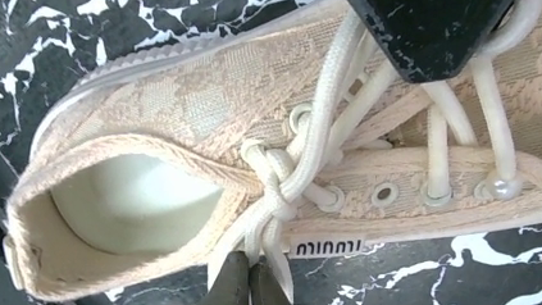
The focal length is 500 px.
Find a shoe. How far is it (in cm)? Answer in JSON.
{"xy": [274, 140], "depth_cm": 13.1}
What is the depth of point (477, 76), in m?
0.126
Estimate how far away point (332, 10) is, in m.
0.135
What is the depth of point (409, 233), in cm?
15.6
